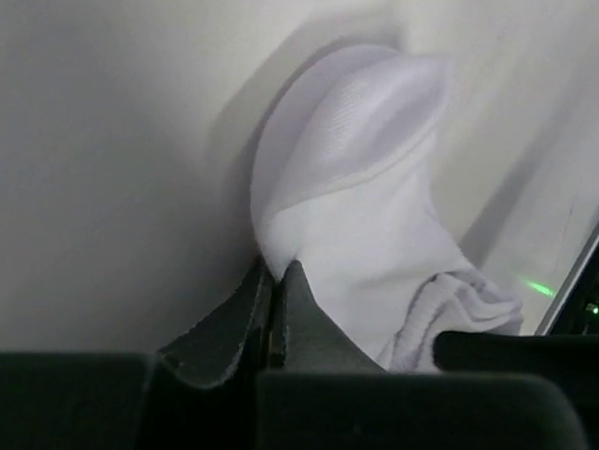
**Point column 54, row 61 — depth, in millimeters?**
Maybe 94 millimeters.

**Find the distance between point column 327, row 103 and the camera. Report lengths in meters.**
The depth is 0.144 meters.

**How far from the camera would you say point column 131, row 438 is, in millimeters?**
Estimated at 34 millimeters.

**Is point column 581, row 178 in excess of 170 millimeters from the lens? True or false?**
true

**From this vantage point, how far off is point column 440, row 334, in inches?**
The camera is 8.3 inches from point column 440, row 334.

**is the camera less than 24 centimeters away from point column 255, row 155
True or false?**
true

